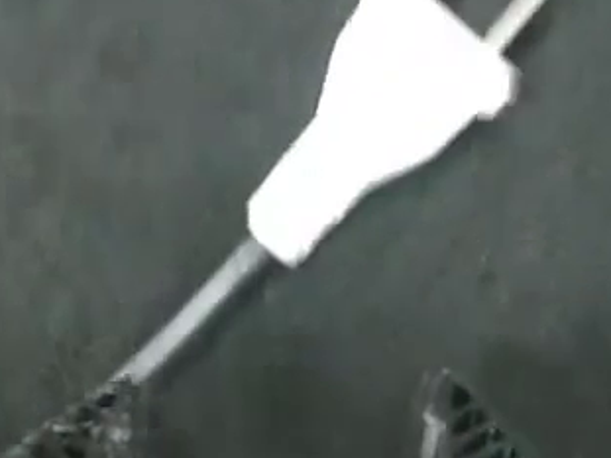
Question: How much distance separates the camera from the white plug at <393, 97>?
Answer: 13.1 centimeters

Question: Where along the depth axis is the point at <311, 356>, counting from the camera?
Answer: 14.2 centimeters

Question: camera to the point at <164, 48> distance pls
Answer: 13.5 centimeters

Question: Looking at this photo, what's the depth of the point at <189, 421>?
Answer: 14.3 centimeters

Question: What distance is the point at <48, 346> from the camera at?
Answer: 14.0 centimeters

Question: What depth does the camera see the point at <158, 146> at?
Answer: 13.7 centimeters

